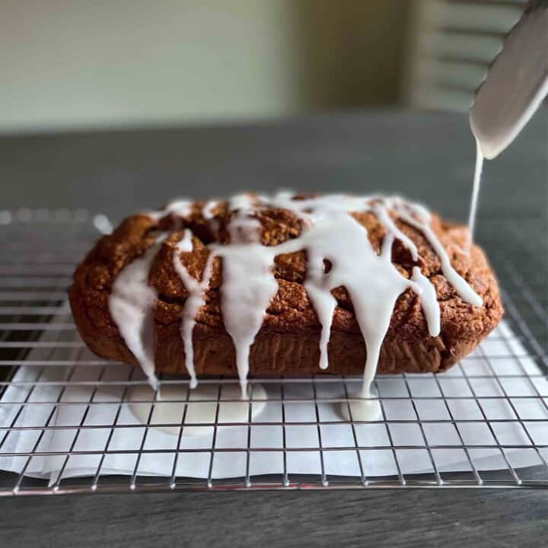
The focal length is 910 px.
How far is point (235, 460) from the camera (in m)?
0.416
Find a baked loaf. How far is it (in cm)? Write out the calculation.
Pixel: (288, 302)
Opposite edges: (72, 287), (501, 308)
Size in pixels = sqrt((501 - 72)^2 + (308 - 287)^2) = 430 px
Real size ≈ 21.5 cm
Distance = focal length * real size / size in pixels = 910 * 21.5 / 430 = 45.5 cm
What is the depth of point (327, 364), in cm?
45.5
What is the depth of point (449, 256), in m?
0.473
